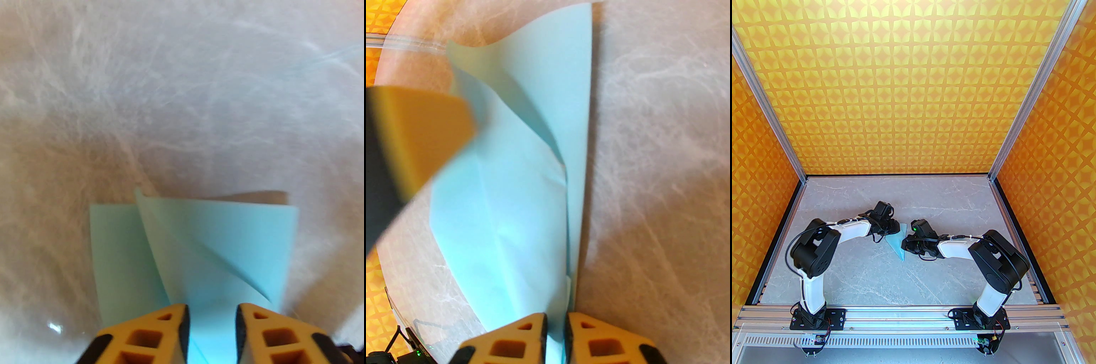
Work out how much the end effector should move sideways and vertically to point at the paper seen at (212, 320). Report lengths in centimeters.
right by 0.9, down by 2.3
